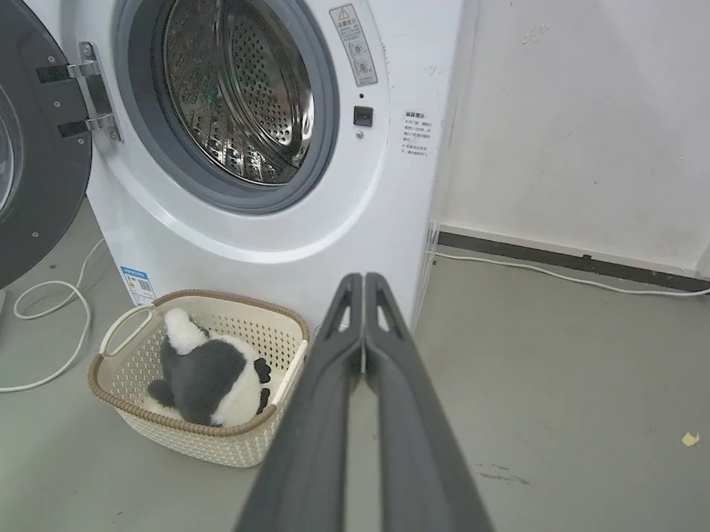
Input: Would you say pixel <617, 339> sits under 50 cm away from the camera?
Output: no
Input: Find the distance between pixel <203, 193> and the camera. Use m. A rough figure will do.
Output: 0.57 m
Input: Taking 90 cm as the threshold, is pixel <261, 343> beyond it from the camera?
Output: no
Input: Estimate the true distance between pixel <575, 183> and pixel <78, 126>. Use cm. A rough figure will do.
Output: 99 cm
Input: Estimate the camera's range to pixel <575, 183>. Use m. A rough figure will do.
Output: 0.86 m
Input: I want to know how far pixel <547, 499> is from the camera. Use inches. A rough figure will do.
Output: 21 in
